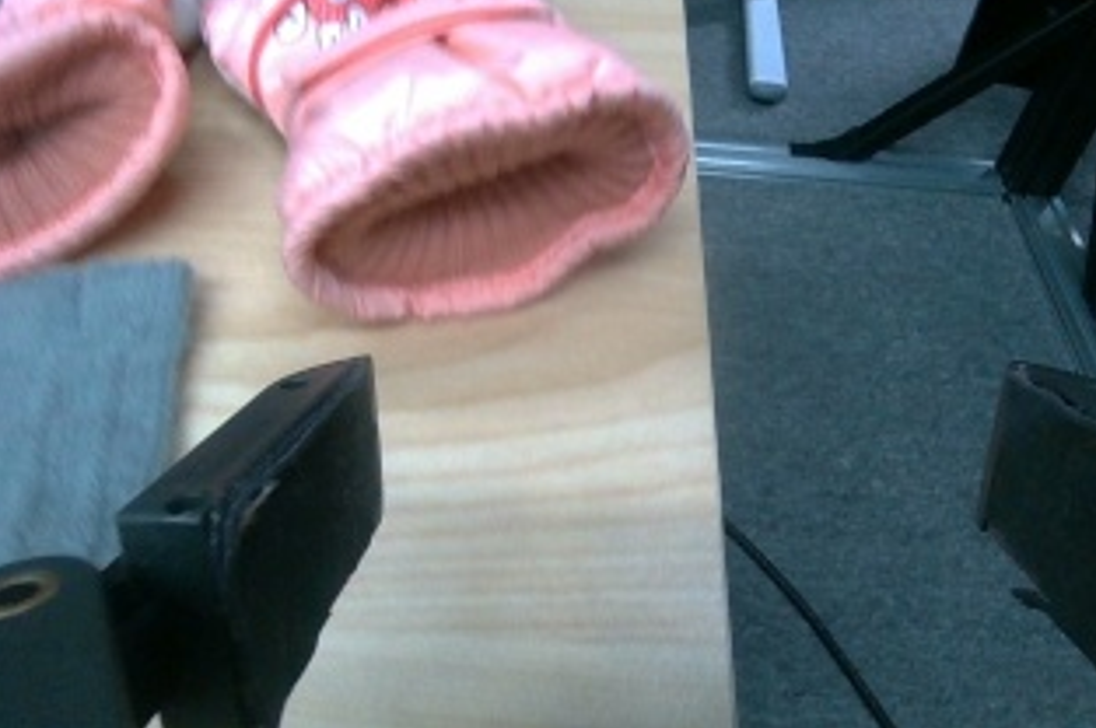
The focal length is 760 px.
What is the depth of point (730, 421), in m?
0.937
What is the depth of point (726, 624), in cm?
14.8
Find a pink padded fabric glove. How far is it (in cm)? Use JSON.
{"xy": [488, 148], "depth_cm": 16.3}
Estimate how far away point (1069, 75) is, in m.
1.090
